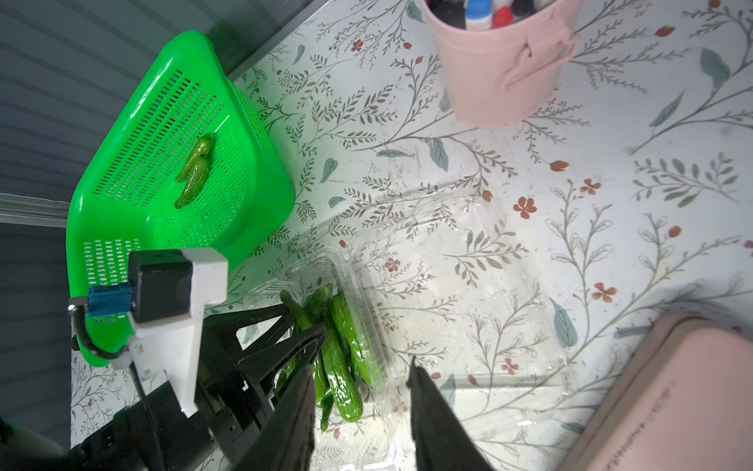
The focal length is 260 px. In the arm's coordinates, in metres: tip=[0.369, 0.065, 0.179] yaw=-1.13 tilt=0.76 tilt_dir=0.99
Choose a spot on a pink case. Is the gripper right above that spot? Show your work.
Pink case: pixel (673, 419)
Where the gripper would land: (366, 381)
Gap right in the image ≈ 0.132 m
Gap up in the image ≈ -0.041 m
Image right, in the arm's axes = (cos(yaw), sin(yaw)) = (cos(-1.13), sin(-1.13)) = (0.427, -0.904)
Image up, in the arm's axes = (-sin(yaw), cos(yaw)) = (0.904, 0.427)
Move = gap right × image right + gap up × image up = 0.132 × (0.427, -0.904) + (-0.041) × (0.904, 0.427) = (0.019, -0.137) m
New position = tip + move = (0.369, 0.065) + (0.019, -0.137) = (0.388, -0.072) m
Length of the move = √(0.019² + (-0.137)²) = 0.138 m
Lined up (within 0.02 m)? 0.138 ≥ 0.02, so no
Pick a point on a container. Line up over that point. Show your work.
Container: pixel (503, 66)
Where the gripper would land: (366, 381)
Gap right in the image ≈ 0.055 m
Gap up in the image ≈ 0.160 m
Image right, in the arm's axes = (cos(yaw), sin(yaw)) = (cos(-1.13), sin(-1.13)) = (0.427, -0.904)
Image up, in the arm's axes = (-sin(yaw), cos(yaw)) = (0.904, 0.427)
Move = gap right × image right + gap up × image up = 0.055 × (0.427, -0.904) + 0.160 × (0.904, 0.427) = (0.168, 0.019) m
New position = tip + move = (0.369, 0.065) + (0.168, 0.019) = (0.537, 0.084) m
Length of the move = √(0.168² + 0.019²) = 0.169 m
Lined up before the move (within 0.02 m)? 0.169 ≥ 0.02, so no
